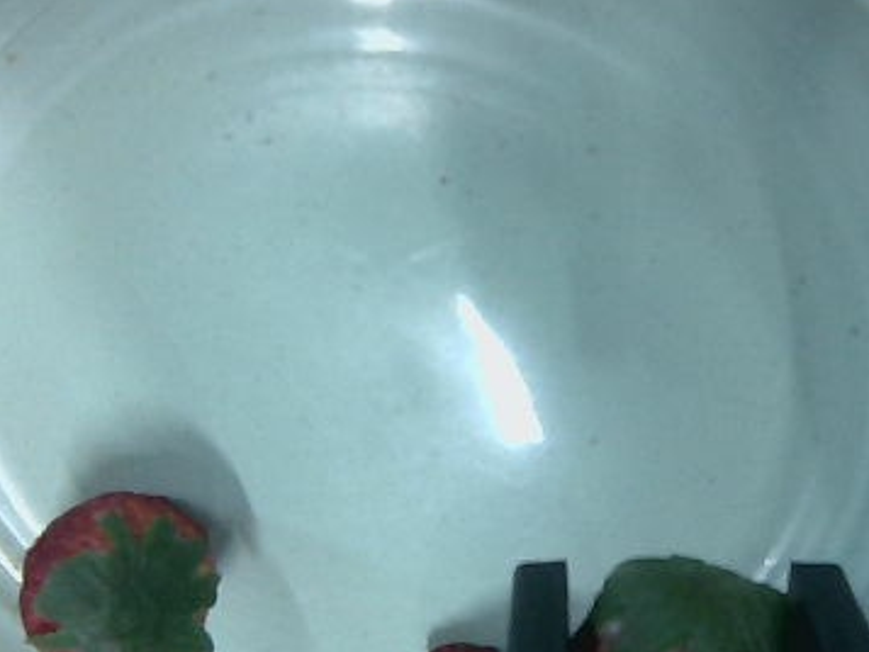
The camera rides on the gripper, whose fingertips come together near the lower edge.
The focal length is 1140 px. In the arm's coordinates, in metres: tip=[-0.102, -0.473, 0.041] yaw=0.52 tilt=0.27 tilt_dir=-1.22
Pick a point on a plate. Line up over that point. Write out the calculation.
Plate: pixel (417, 178)
Spot straight below the gripper: (683, 634)
Error right in the image ≈ -0.039 m
Error up in the image ≈ 0.056 m
Image right, in the arm's axes = (cos(yaw), sin(yaw)) = (cos(0.52), sin(0.52)) = (0.868, 0.497)
Image up, in the arm's axes = (-sin(yaw), cos(yaw)) = (-0.497, 0.868)
Move = error right × image right + error up × image up = -0.039 × (0.868, 0.497) + 0.056 × (-0.497, 0.868) = (-0.062, 0.029) m
Target = tip + move = (-0.102, -0.473) + (-0.062, 0.029) = (-0.164, -0.444) m
Length of the move = √((-0.062)² + 0.029²) = 0.068 m
Lined up already (within 0.02 m)? 0.068 ≥ 0.02, so no
